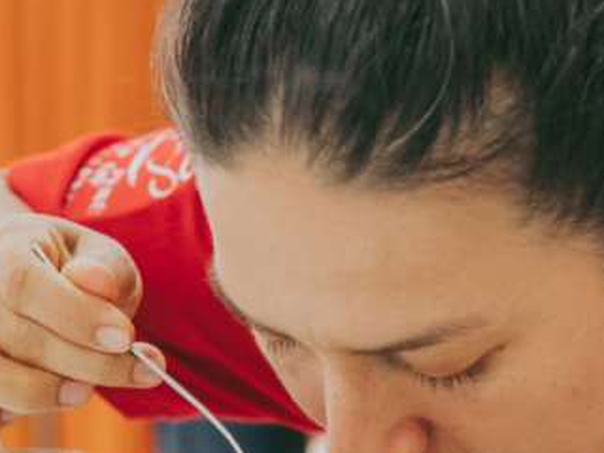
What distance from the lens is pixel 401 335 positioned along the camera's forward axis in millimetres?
827

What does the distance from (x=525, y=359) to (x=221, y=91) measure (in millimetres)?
214

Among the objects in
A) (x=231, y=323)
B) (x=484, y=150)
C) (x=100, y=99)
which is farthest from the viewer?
(x=100, y=99)

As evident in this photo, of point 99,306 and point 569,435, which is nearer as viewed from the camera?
point 569,435

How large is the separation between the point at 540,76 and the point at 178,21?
9.2 inches

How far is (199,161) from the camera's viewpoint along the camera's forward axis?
923 millimetres

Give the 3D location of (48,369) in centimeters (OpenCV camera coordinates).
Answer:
(-17, 9, 110)

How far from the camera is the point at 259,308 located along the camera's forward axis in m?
0.88

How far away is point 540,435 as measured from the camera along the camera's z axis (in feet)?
2.94

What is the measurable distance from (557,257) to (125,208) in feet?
1.73

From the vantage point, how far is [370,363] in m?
0.85

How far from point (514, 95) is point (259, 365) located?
52 cm

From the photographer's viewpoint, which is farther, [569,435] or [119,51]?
[119,51]

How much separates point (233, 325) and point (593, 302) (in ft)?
1.48

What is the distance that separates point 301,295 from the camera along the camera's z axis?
843 mm

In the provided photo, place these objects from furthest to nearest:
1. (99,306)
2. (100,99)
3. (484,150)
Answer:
(100,99) > (99,306) > (484,150)

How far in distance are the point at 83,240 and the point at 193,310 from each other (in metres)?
0.10

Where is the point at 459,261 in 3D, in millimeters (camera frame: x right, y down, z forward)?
(79, 18, 823)

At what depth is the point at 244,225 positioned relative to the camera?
87 cm

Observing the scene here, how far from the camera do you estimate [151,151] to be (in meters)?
1.38

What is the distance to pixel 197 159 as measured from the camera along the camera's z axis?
926 mm

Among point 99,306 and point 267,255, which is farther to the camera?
point 99,306

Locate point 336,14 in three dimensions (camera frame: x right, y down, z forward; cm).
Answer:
(2, -11, 82)
